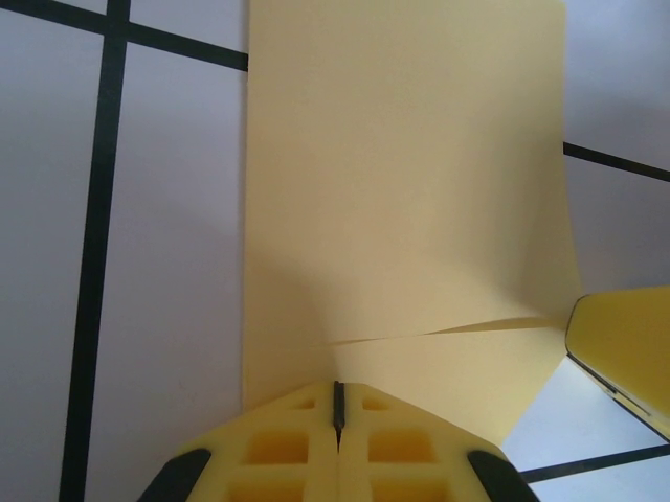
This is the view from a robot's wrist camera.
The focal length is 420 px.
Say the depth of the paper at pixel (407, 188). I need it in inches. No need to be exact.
4 in

